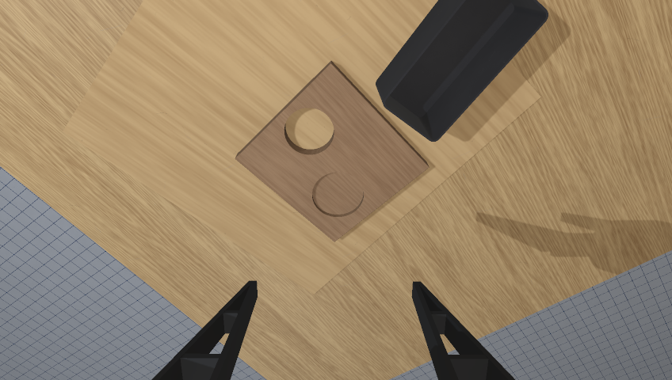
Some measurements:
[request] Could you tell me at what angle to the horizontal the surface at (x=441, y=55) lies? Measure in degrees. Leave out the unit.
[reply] 0
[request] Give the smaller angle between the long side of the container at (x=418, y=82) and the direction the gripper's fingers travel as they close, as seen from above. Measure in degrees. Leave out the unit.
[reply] 54
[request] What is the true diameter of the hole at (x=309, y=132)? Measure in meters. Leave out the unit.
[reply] 0.05
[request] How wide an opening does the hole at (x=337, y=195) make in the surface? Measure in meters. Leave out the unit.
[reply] 0.05
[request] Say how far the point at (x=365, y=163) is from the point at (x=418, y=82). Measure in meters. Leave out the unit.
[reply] 0.09
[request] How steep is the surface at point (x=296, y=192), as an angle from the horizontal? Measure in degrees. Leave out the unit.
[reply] 0
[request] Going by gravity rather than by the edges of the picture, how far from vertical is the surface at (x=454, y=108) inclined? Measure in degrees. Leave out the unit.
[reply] 0
